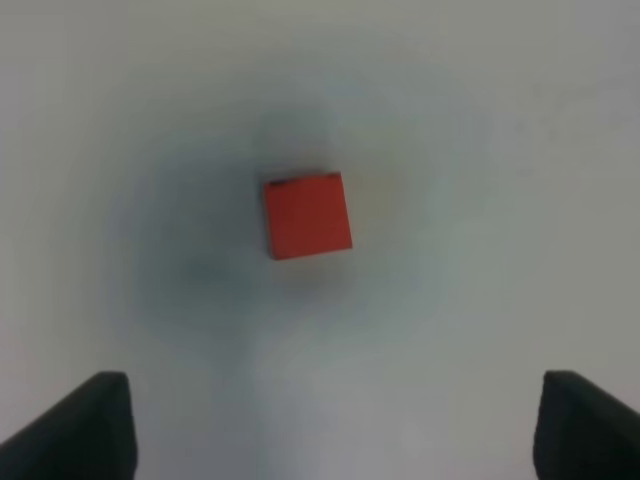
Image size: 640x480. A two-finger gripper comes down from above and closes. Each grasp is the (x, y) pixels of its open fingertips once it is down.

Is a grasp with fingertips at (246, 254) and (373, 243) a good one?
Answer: Yes

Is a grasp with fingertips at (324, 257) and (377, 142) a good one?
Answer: No

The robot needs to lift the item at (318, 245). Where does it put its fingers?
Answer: [[251, 224], [359, 208]]

